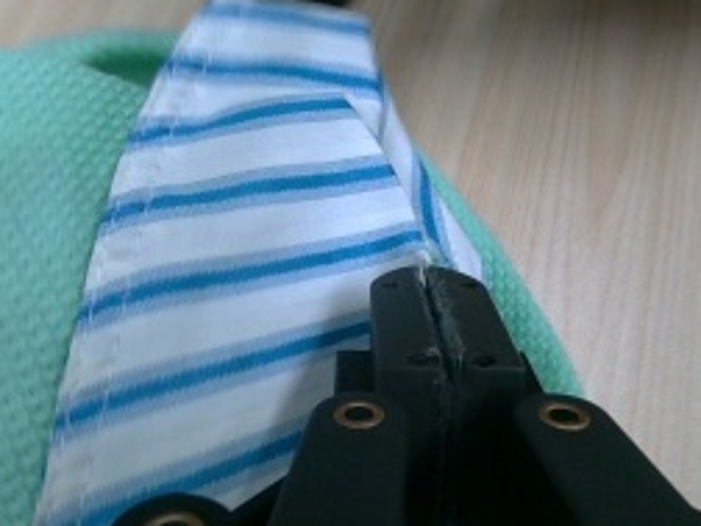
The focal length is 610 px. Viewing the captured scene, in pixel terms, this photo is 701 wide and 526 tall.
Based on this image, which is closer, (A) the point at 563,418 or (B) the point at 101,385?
(A) the point at 563,418

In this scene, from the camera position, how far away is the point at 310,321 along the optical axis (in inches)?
4.15

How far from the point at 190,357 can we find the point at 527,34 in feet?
0.47

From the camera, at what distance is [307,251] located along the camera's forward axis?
0.11 m

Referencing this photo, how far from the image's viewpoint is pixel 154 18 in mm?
163

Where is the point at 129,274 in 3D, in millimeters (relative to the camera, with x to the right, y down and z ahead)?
(-36, 2, 100)

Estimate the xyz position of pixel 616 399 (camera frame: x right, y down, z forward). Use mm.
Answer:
(61, 31, 136)

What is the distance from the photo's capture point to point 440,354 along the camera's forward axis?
0.08m

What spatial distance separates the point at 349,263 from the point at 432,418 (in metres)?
0.04

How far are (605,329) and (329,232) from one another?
7.5 centimetres

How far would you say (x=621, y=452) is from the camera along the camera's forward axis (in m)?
0.06

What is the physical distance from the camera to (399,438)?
66mm

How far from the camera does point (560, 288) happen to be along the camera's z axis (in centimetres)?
14.6

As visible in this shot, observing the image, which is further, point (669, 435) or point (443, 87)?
point (443, 87)

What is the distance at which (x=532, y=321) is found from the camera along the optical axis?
0.13 meters

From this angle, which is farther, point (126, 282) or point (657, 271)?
point (657, 271)

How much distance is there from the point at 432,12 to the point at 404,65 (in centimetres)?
2.4

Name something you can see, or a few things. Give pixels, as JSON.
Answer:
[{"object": "striped band", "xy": [240, 268]}]
